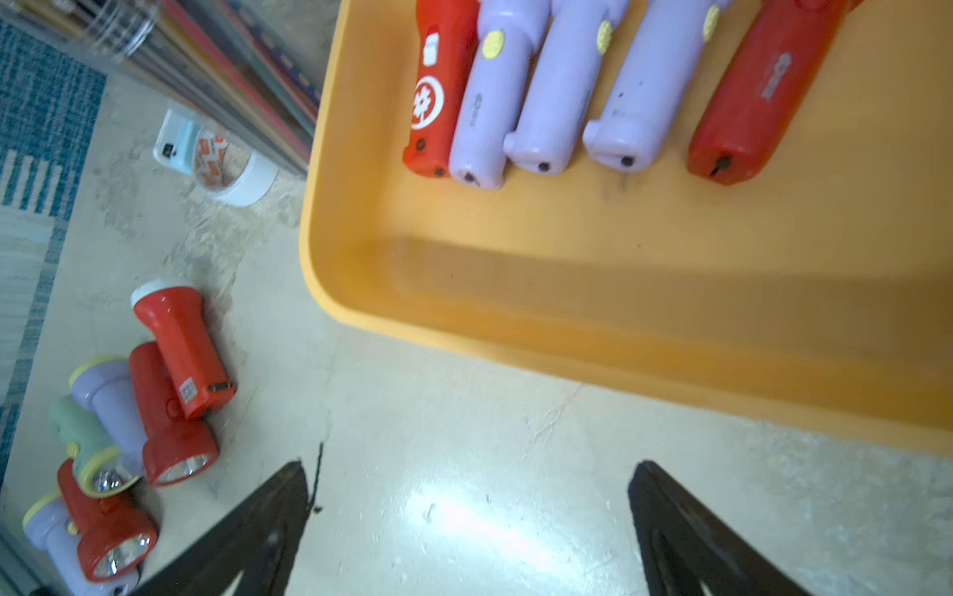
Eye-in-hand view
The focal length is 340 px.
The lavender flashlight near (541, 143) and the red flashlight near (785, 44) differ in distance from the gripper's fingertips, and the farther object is the red flashlight.
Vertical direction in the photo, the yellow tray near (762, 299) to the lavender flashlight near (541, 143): up.
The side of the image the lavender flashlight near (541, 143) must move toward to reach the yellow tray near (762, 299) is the right.
